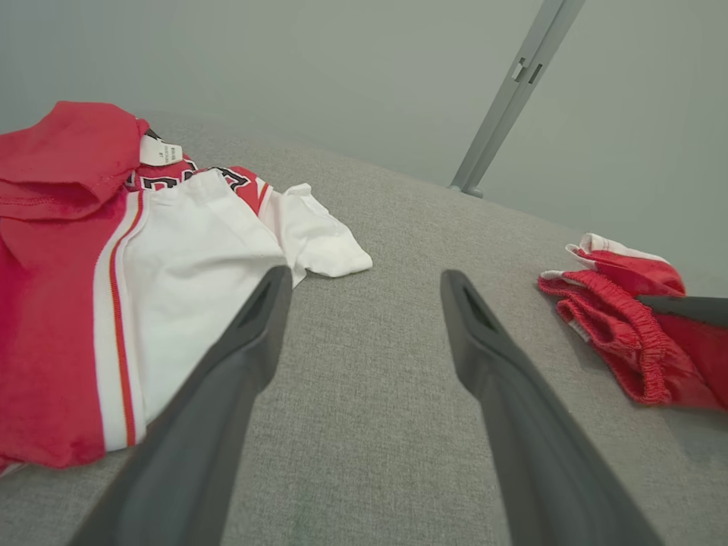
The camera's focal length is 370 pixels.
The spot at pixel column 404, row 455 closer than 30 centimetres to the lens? yes
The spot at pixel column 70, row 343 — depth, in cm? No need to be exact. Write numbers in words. sixteen centimetres
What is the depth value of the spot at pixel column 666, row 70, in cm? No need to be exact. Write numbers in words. sixty-two centimetres
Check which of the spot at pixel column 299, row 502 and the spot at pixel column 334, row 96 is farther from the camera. the spot at pixel column 334, row 96
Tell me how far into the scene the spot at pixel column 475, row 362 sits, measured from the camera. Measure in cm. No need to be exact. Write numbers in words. eight centimetres
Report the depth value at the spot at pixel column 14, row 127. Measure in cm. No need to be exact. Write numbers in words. sixty-five centimetres
